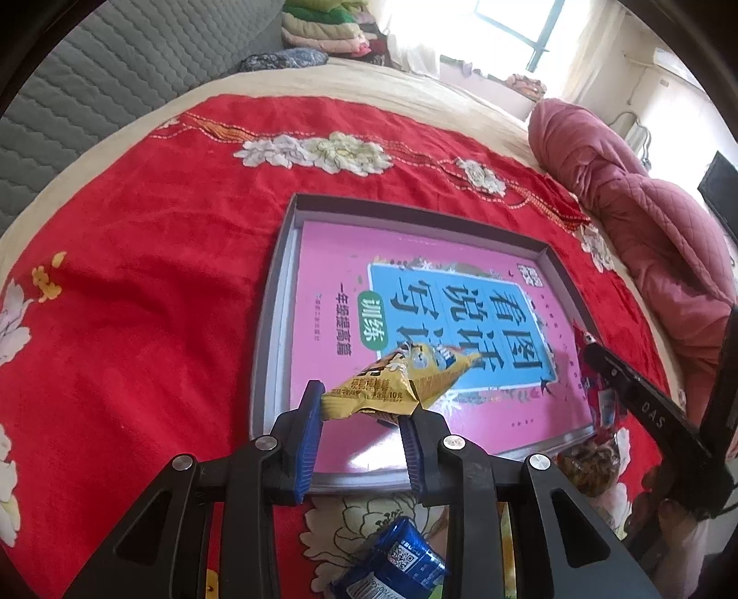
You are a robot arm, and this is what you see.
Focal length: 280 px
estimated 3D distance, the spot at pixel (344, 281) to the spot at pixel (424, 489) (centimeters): 17
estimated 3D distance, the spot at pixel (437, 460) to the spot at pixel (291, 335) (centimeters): 13
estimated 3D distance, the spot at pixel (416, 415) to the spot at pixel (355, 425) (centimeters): 7
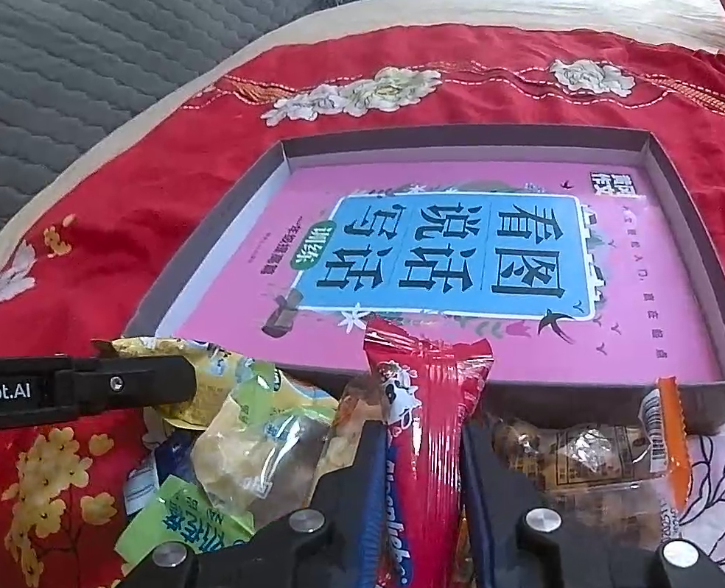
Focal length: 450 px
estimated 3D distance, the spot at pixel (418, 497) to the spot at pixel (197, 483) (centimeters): 9
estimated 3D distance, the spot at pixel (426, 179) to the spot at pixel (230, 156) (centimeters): 21
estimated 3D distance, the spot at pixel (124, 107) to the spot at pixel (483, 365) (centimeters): 82
